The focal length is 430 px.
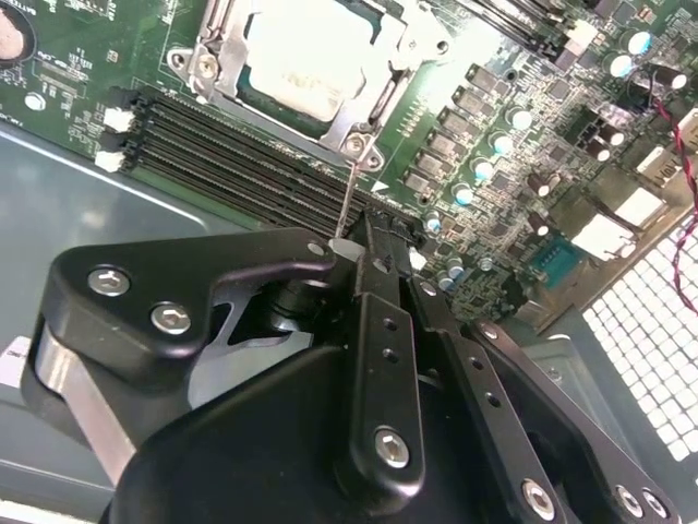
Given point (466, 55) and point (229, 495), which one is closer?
point (229, 495)

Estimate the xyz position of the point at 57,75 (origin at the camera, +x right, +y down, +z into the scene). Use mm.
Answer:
(-124, -79, 184)

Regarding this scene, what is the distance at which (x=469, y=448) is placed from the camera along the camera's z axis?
7.4cm

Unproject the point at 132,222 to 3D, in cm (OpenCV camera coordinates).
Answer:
(-9.5, -1.7, 19.2)

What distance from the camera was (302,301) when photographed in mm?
108

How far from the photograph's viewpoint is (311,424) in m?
0.069

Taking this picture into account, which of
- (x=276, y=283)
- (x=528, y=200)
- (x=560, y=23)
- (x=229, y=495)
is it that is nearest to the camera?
(x=229, y=495)

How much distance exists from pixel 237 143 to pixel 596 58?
0.157 metres

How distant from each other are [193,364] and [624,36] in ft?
0.649

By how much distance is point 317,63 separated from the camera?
172 mm

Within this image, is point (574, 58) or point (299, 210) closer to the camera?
point (574, 58)

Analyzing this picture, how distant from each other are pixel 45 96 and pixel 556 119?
22.6 centimetres

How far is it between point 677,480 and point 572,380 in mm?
48

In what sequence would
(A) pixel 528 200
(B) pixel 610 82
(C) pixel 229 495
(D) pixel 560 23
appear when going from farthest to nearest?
1. (A) pixel 528 200
2. (B) pixel 610 82
3. (D) pixel 560 23
4. (C) pixel 229 495

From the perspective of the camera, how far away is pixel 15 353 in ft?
0.409

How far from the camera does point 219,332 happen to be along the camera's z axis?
0.302 ft

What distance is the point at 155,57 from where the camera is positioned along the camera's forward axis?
0.587ft

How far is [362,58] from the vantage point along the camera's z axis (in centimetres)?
17.2

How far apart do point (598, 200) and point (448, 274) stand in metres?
0.077

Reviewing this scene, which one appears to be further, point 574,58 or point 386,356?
point 574,58

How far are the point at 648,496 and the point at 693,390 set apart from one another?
0.305ft

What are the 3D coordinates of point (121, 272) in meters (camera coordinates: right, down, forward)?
(-0.038, 0.002, 0.073)

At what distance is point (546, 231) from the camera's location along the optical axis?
20.9cm
